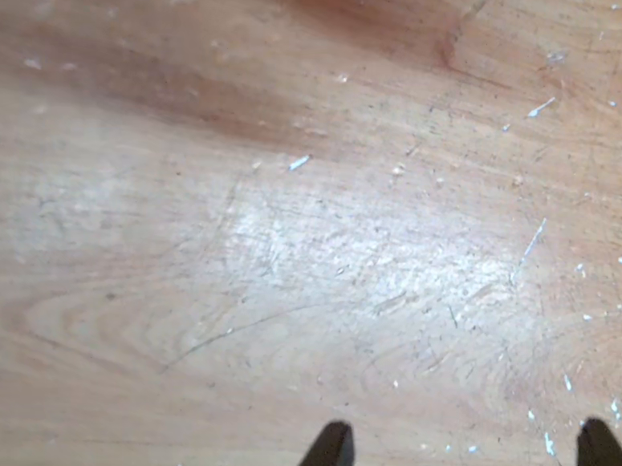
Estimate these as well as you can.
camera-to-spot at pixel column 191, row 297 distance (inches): 6
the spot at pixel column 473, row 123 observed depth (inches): 5
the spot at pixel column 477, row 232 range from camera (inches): 6
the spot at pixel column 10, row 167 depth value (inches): 5
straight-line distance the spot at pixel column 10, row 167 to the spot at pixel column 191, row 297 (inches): 2
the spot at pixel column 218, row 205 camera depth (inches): 6
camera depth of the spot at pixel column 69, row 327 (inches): 6
